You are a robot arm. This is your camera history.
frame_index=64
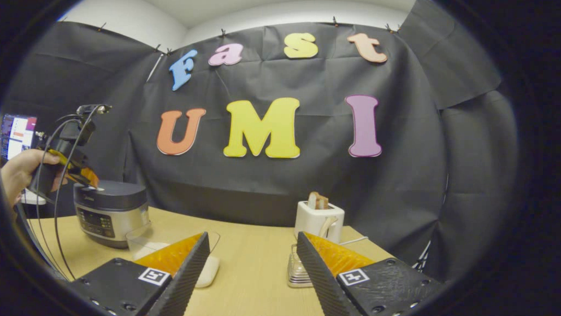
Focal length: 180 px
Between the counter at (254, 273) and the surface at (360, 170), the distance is 60.1 centimetres.
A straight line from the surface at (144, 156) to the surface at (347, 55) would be 136.5 centimetres long.
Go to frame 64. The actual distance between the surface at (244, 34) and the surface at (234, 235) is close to 137.5 centimetres.
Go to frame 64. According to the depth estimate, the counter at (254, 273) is 35.3 centimetres from the camera.
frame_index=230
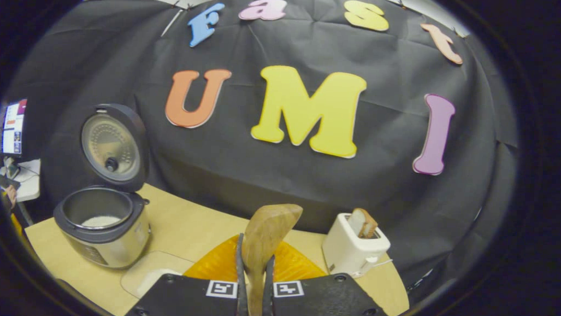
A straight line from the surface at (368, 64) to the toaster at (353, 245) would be 64.3 centimetres long.
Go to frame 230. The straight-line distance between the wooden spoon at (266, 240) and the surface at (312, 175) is 51.2 centimetres.
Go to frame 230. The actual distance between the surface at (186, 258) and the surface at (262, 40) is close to 92.5 centimetres.
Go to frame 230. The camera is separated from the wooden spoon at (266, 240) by 9.3 centimetres.
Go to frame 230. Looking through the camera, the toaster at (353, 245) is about 37.1 centimetres away.
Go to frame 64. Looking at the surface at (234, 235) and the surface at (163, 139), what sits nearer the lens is the surface at (234, 235).
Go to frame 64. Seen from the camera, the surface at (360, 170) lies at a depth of 71.8 centimetres.
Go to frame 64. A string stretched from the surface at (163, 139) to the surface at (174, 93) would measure 37.7 centimetres.
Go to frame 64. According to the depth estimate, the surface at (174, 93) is 99.4 centimetres from the camera.
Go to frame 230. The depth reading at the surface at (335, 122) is 55.5 centimetres.
